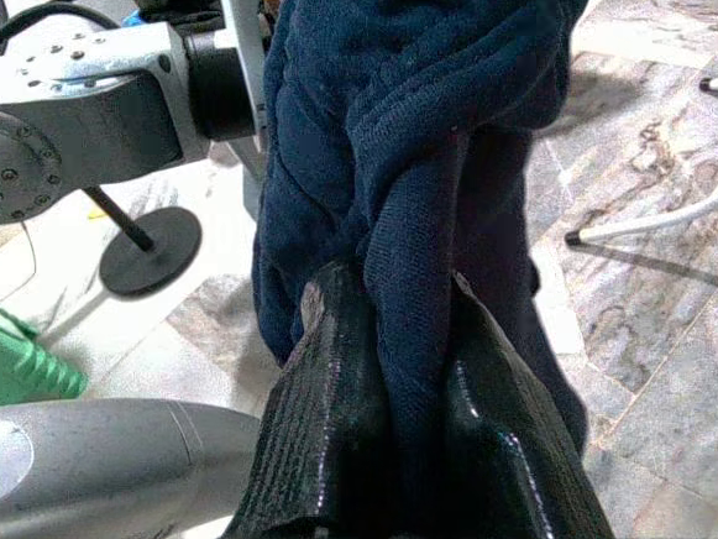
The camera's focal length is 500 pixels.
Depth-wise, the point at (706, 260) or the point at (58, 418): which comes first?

The point at (58, 418) is in front.

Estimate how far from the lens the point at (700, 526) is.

The depth is 27.3 inches.

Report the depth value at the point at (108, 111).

Roughly 7.7 inches.

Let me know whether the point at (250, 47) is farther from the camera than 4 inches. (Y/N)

Y

